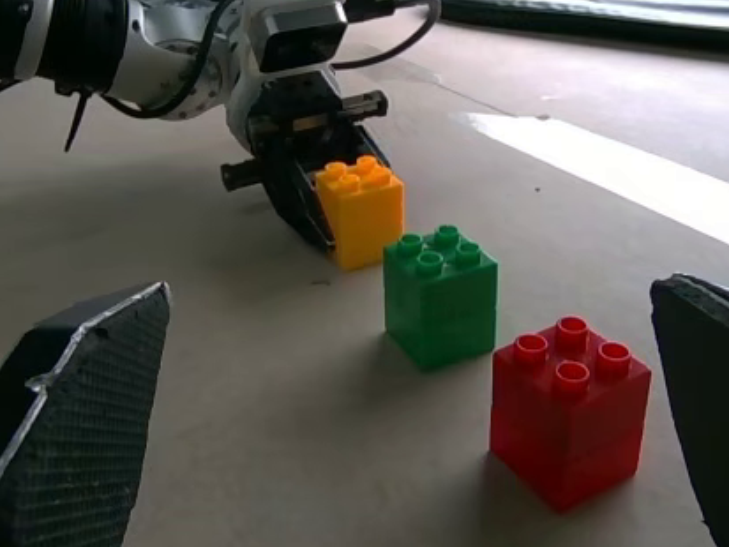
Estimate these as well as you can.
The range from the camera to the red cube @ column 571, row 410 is 181 mm.
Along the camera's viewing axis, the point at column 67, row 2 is 348 mm out.
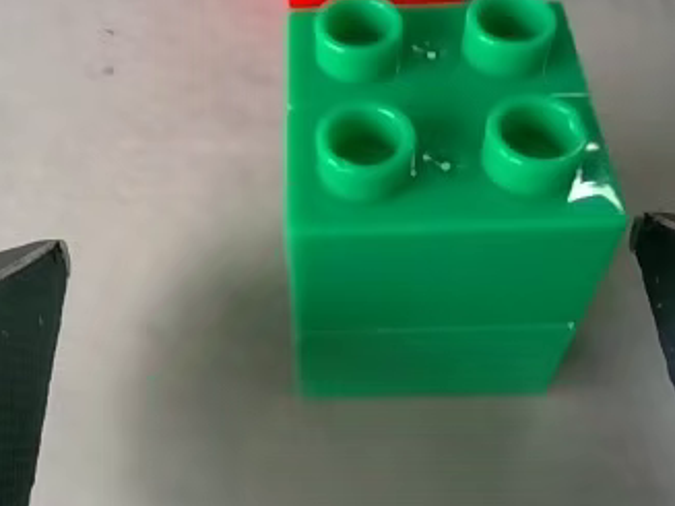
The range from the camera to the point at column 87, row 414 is 116 mm.
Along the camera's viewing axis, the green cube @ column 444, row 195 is 89 mm out.
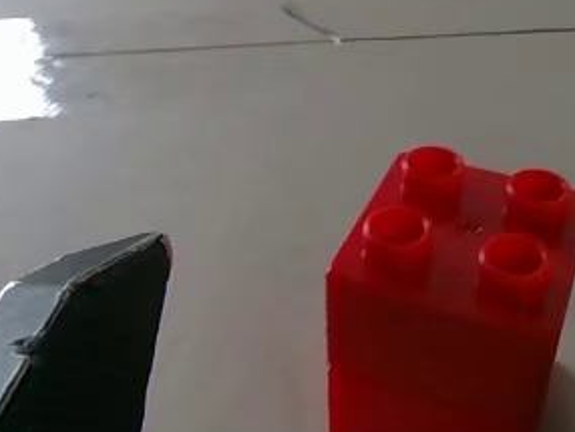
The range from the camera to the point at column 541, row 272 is 99 mm.
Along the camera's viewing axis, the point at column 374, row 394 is 118 mm out.
